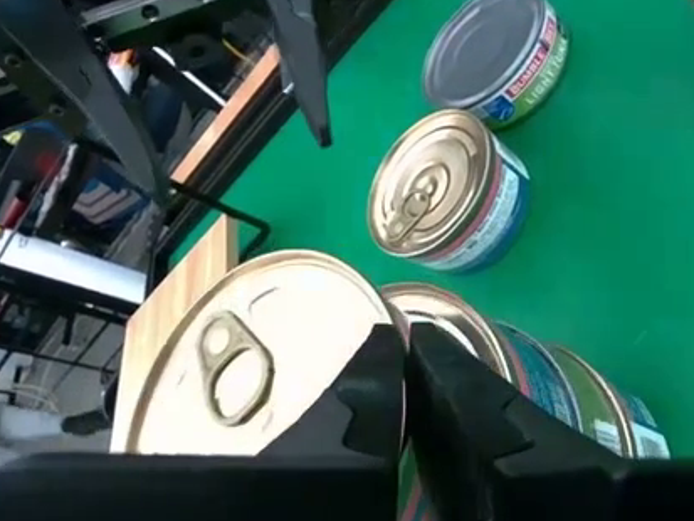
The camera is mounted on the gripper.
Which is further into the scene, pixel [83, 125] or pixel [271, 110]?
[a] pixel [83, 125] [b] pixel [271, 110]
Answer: b
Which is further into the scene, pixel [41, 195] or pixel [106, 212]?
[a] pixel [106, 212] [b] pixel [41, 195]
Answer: a
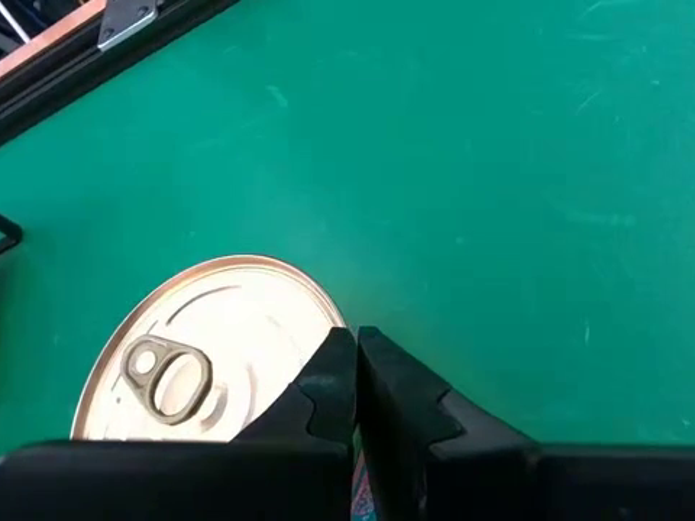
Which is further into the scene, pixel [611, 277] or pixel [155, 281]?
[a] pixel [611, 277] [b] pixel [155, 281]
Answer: b
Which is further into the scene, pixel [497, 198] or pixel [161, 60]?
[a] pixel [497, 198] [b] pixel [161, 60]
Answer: b
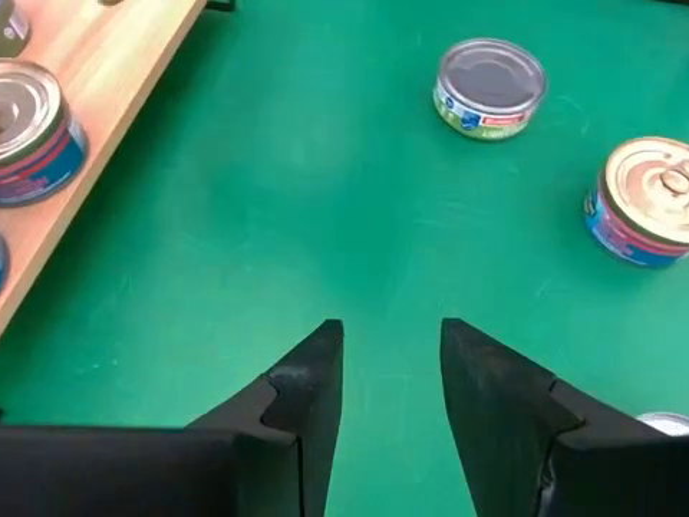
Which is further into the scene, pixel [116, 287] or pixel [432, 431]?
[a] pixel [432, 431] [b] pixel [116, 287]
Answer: b
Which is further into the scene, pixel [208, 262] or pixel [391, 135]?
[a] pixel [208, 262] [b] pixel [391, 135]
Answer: b
